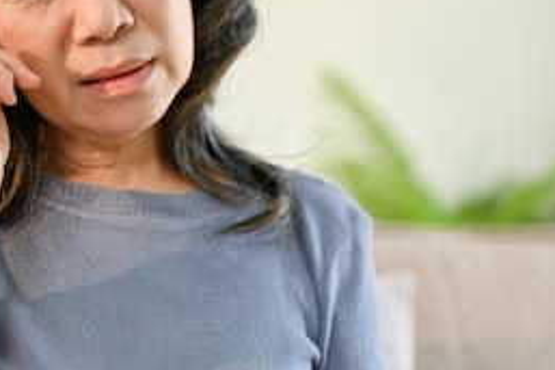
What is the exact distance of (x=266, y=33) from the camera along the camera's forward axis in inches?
149

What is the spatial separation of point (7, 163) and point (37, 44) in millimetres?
132

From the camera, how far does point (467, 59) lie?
160 inches

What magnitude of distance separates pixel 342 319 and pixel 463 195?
2.38 meters

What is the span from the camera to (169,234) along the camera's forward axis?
159 cm

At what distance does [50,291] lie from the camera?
1.52 meters

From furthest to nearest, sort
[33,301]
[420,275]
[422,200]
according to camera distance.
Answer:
[422,200] → [420,275] → [33,301]

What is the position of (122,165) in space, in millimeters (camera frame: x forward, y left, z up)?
(1624, 143, 18)

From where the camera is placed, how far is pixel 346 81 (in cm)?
384

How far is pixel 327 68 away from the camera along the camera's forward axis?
12.6ft

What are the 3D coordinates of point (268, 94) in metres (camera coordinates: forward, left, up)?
(3.75, 0.02, 0.19)

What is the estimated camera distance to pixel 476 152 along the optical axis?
408cm

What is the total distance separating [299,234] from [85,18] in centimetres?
33

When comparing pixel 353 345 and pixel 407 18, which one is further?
pixel 407 18

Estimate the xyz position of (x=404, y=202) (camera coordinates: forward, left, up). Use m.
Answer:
(3.61, -0.26, -0.04)

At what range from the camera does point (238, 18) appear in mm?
1710

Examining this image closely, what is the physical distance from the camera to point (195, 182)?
5.41 ft

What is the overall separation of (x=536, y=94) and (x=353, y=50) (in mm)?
520

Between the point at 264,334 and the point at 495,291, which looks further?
the point at 495,291

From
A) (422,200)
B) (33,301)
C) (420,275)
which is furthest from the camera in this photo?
(422,200)

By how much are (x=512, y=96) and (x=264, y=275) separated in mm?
2598

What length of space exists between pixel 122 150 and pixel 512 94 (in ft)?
8.51

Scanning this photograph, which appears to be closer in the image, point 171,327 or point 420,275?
point 171,327
